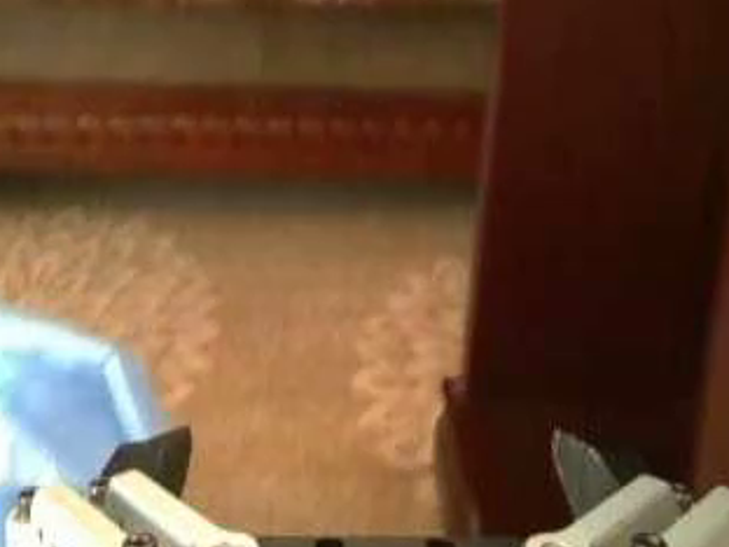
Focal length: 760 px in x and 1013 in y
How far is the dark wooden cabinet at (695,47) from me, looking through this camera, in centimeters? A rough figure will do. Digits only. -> 58
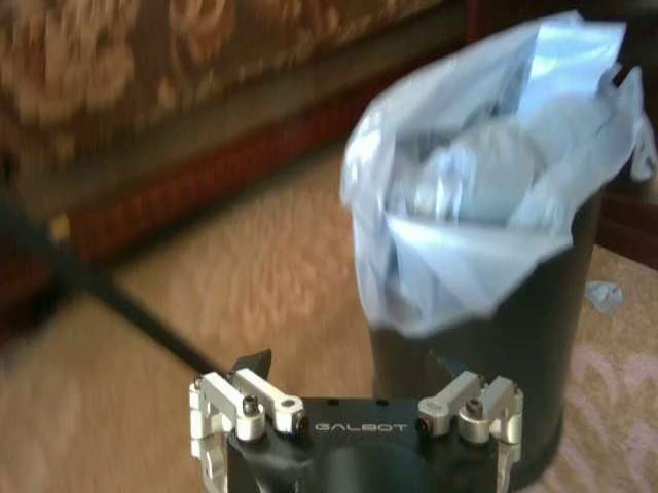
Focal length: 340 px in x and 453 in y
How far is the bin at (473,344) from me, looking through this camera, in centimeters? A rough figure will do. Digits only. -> 29
